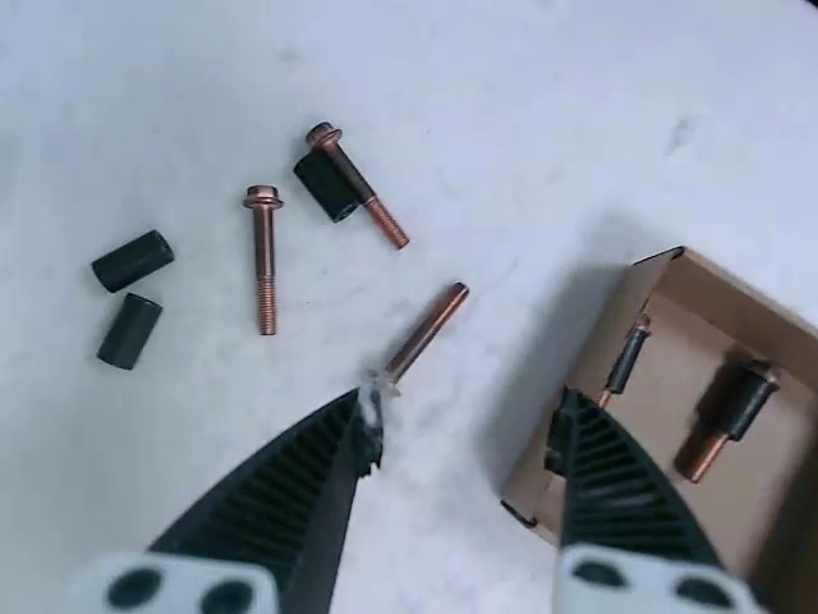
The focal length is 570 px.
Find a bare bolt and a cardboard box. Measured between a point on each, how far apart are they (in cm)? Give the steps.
Bare bolt: at (424, 330), depth ≈ 29.0 cm
Cardboard box: at (731, 279), depth ≈ 26.9 cm
Offset across the image ≈ 14.4 cm
Depth offset = 29.0 - 26.9 = 2.1 cm
Total distance = √(offset across the image² + depth offset²) = √(14.4² + 2.1²) = 14.6 cm
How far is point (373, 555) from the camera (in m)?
0.285
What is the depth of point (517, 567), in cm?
29.2
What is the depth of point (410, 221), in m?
0.306
